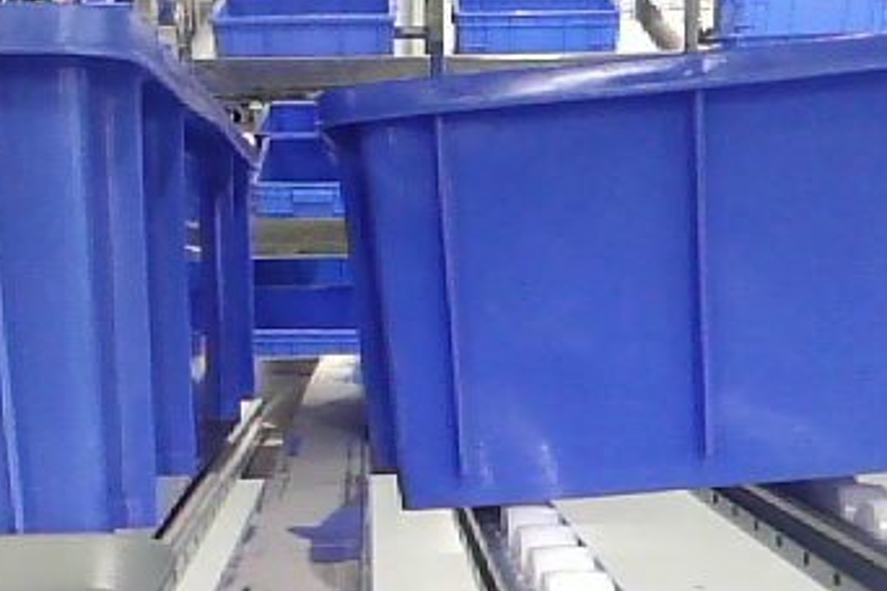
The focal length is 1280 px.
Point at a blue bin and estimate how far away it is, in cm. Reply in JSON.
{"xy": [826, 260], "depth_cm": 52.1}
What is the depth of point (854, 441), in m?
0.540
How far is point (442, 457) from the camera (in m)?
0.540
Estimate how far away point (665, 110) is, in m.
0.506
